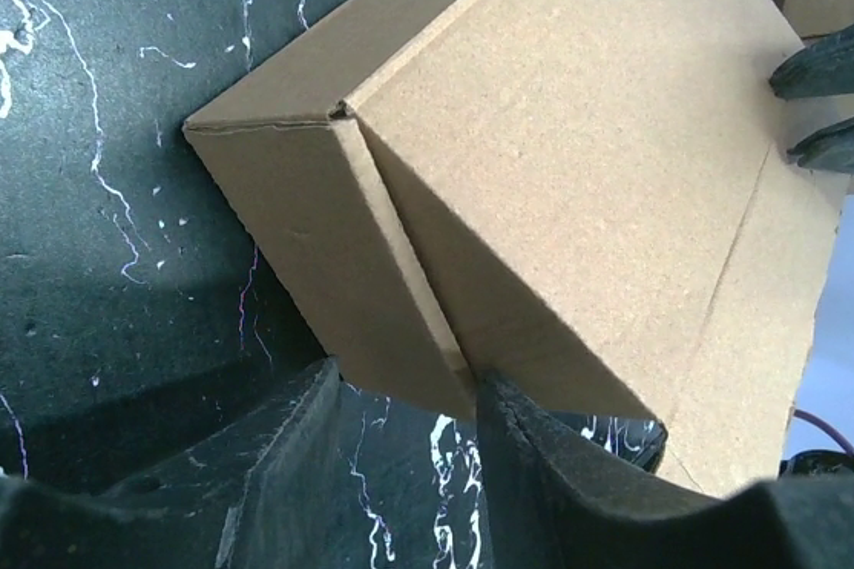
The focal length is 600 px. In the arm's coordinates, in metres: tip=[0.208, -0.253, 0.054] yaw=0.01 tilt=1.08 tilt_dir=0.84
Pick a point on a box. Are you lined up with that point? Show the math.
Box: at (512, 167)
Going straight down, the gripper lands at: (298, 354)
Error right in the image: about 0.000 m
Error up in the image: about 0.050 m
Image right, in the arm's axes = (cos(yaw), sin(yaw)) = (cos(0.01), sin(0.01)) = (1.000, 0.010)
Image up, in the arm's axes = (-sin(yaw), cos(yaw)) = (-0.010, 1.000)
Move = error right * image right + error up * image up = 0.000 * (1.000, 0.010) + 0.050 * (-0.010, 1.000) = (-0.001, 0.050) m
Goal = tip + move = (0.208, -0.253) + (-0.001, 0.050) = (0.207, -0.203) m
Length of the move = sqrt((-0.001)^2 + 0.050^2) = 0.050 m
Lined up (within 0.02 m)? 0.050 >= 0.02, so no
